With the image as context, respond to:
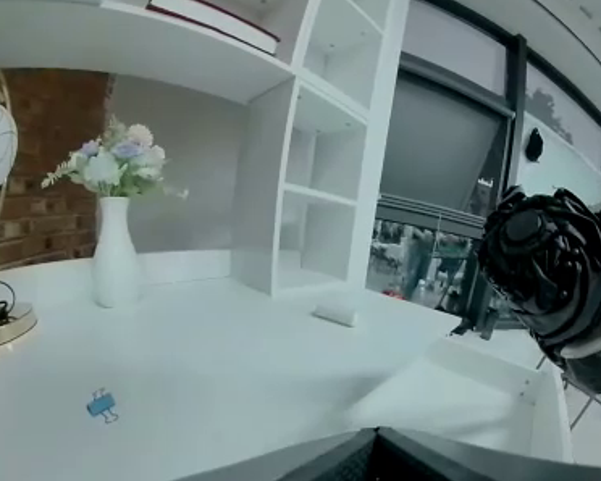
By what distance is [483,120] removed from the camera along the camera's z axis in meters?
1.24

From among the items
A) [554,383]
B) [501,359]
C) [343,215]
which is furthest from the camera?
[343,215]

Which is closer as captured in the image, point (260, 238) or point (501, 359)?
point (501, 359)

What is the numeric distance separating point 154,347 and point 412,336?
403 mm

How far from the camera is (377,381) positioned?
235 mm

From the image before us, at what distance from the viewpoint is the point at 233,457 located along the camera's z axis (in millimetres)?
138

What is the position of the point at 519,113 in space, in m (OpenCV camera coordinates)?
(1.285, -0.923, 1.141)

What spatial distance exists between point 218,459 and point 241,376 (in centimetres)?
11.0

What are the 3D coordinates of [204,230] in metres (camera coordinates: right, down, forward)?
(-0.353, -0.046, 0.933)

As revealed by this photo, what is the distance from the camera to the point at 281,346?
12.68 inches

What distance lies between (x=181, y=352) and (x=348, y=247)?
555 millimetres

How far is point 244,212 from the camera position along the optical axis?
0.67m

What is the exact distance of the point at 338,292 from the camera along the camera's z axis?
623 millimetres

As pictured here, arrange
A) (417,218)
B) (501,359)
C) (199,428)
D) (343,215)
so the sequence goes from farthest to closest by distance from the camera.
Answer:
(417,218), (343,215), (501,359), (199,428)

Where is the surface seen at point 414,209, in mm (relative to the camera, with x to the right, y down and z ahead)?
(589, -190, 1221)

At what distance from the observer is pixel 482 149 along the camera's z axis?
1258mm

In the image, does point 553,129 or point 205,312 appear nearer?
point 205,312

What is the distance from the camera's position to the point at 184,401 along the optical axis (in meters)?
0.20

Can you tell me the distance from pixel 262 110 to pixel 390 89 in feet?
1.92

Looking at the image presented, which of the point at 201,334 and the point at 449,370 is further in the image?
the point at 449,370

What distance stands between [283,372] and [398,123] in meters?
1.37

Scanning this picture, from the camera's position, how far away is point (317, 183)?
857 mm

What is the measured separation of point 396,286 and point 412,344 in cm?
113.9
